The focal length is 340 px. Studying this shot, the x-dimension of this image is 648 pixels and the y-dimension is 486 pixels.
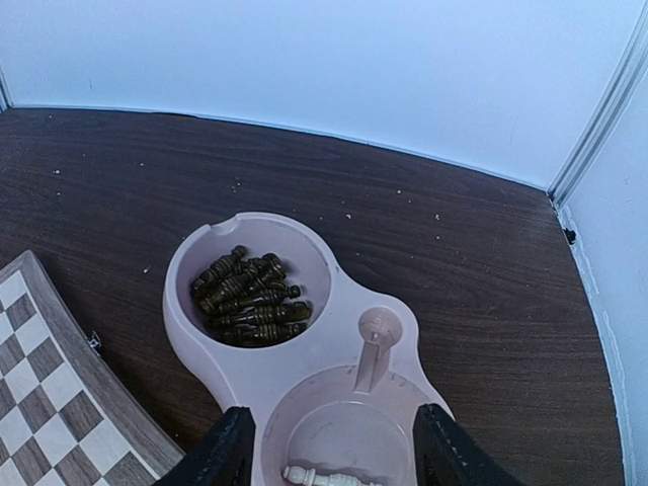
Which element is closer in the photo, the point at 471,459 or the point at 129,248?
the point at 471,459

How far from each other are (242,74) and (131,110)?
21.4cm

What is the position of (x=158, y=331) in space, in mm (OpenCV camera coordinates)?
(-146, 78, 264)

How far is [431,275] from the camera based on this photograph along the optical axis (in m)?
0.35

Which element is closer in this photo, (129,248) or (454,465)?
(454,465)

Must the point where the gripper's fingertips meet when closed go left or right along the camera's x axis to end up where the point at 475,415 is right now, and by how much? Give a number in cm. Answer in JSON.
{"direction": "right", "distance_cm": 12.4}

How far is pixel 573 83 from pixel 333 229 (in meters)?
0.43

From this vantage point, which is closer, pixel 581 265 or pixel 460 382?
pixel 460 382

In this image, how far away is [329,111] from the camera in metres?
0.50

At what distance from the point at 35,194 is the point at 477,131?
64.8 cm

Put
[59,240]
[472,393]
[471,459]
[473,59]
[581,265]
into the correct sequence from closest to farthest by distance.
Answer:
[471,459] → [472,393] → [59,240] → [473,59] → [581,265]

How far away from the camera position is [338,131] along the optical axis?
1.684 feet

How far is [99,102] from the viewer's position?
0.50 metres

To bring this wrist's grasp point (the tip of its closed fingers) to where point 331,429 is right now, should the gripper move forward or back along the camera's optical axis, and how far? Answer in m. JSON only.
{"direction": "forward", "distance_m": 0.133}

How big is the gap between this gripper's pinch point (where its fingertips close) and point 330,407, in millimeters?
159

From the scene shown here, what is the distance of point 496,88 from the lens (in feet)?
1.40

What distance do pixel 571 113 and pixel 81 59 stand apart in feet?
2.76

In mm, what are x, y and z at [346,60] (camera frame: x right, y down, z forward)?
(25, -251, 435)

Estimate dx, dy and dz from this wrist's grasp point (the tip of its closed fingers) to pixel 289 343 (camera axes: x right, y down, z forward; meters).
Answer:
(-0.028, 0.015, 0.132)

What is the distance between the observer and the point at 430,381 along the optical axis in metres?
0.27

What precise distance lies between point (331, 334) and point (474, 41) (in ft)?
1.37

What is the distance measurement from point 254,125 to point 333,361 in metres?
0.39

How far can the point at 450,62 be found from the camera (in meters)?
0.41

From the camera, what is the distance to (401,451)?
8.58 inches

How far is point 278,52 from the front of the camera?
0.43 meters

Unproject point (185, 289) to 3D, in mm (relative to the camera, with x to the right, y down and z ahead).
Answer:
(-116, 39, 260)

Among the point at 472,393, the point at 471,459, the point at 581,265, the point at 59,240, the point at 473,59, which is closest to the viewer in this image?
the point at 471,459
